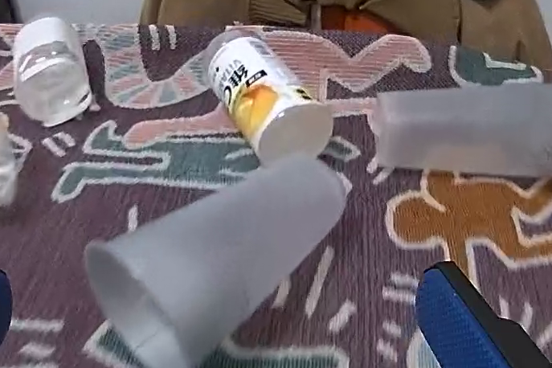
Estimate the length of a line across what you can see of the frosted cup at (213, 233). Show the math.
Real size ≈ 14.2 cm
Endpoints: (120, 333), (283, 159)
Size in the image = sqrt((283 - 120)^2 + (333 - 159)^2) = 238 px
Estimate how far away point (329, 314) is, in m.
0.275
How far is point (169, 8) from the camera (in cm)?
68.4
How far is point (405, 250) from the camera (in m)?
0.308
